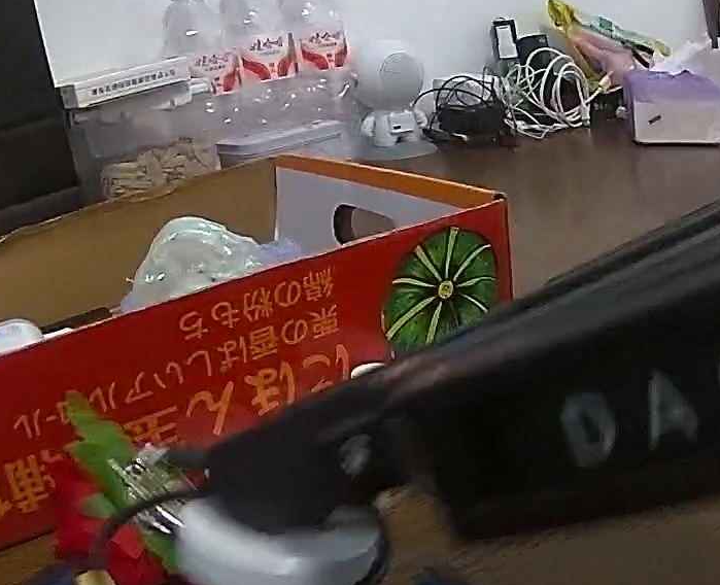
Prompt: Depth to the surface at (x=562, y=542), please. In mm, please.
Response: The surface at (x=562, y=542) sits about 217 millimetres away.

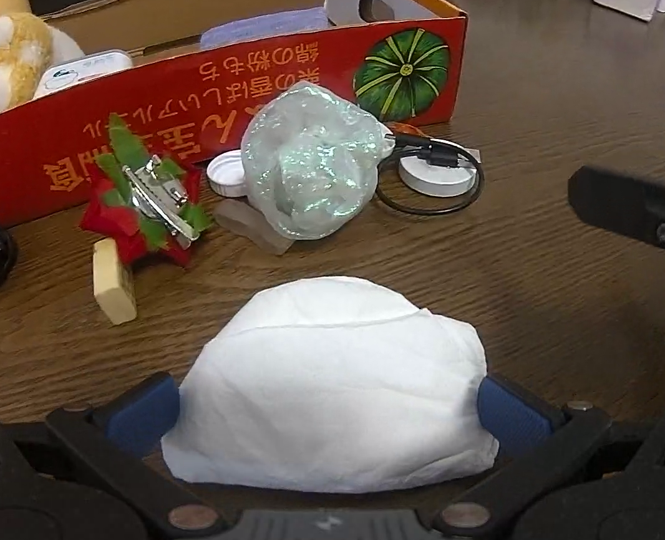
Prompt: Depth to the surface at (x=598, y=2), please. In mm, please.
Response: The surface at (x=598, y=2) sits about 525 millimetres away.

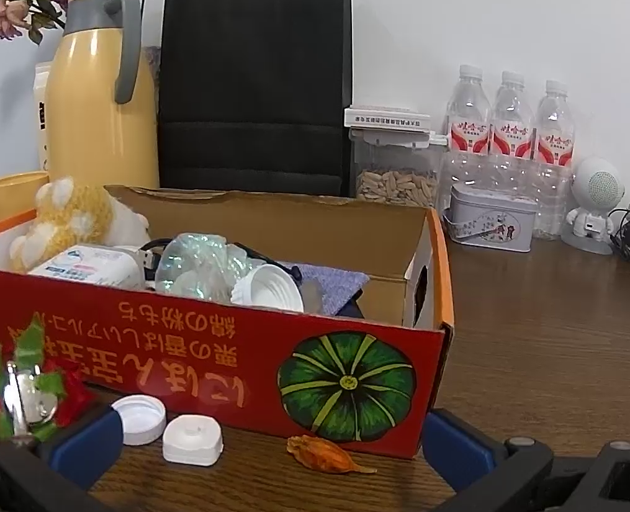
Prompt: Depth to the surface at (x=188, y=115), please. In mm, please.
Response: The surface at (x=188, y=115) sits about 589 millimetres away.

